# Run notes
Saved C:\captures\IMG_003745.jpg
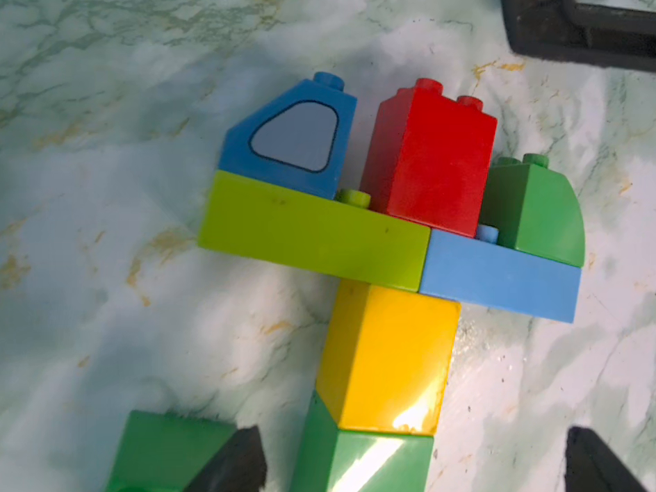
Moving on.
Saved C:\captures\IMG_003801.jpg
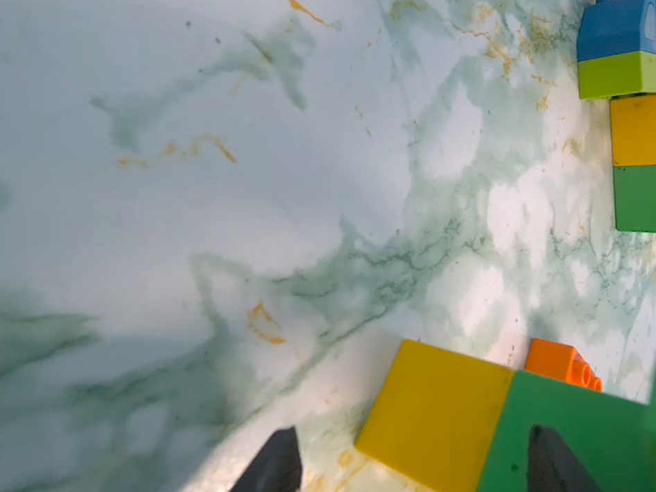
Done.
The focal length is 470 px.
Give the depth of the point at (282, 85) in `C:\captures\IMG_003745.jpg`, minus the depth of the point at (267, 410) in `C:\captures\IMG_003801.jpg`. 0.04 m
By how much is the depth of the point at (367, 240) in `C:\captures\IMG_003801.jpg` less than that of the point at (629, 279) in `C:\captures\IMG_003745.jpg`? 0.07 m
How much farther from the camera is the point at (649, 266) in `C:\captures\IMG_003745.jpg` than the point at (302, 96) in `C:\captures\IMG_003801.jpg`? 0.09 m
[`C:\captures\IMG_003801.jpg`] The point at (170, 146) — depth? 0.10 m
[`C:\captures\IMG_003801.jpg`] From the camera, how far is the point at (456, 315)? 0.16 m
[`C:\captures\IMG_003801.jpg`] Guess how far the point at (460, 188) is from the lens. 0.16 m
